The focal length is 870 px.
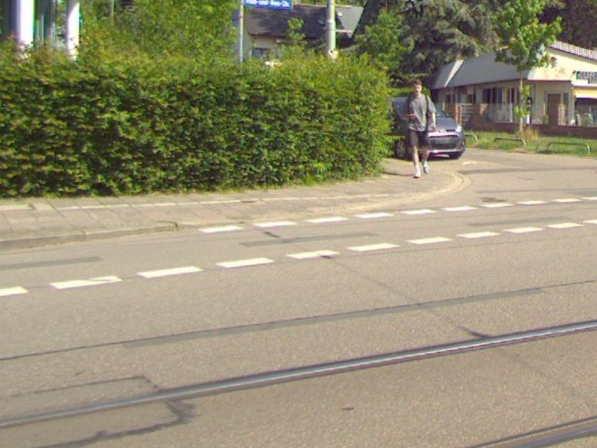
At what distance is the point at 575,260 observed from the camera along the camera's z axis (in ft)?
25.3

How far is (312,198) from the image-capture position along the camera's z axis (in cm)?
1247

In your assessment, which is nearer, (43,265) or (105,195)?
(43,265)

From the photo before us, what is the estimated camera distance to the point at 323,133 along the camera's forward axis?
14996 mm

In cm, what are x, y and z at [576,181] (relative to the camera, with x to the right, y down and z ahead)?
(478, -66, 1454)

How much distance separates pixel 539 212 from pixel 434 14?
60989 millimetres

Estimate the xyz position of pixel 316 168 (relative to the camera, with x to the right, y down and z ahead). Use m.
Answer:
(0.32, -0.93, 15.20)

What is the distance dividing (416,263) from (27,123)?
707 cm

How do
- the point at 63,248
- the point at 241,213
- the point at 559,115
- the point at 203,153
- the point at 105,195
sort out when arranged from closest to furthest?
the point at 63,248 < the point at 241,213 < the point at 105,195 < the point at 203,153 < the point at 559,115

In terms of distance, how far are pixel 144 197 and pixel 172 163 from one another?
1.40 meters

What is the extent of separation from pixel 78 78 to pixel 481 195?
19.5ft

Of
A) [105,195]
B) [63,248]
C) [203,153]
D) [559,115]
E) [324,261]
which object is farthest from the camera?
[559,115]

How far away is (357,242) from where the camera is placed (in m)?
8.88

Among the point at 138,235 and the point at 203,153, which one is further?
the point at 203,153

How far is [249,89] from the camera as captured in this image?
1397 centimetres

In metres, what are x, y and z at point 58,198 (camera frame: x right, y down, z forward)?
(-3.02, -0.36, 12.30)

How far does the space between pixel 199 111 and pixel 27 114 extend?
2.30 metres

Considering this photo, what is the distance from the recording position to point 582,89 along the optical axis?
126 feet

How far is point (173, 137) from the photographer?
1361 centimetres

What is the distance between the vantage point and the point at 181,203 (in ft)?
39.1

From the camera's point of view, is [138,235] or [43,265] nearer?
[43,265]

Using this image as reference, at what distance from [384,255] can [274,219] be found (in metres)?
2.66

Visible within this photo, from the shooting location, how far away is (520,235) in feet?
29.5
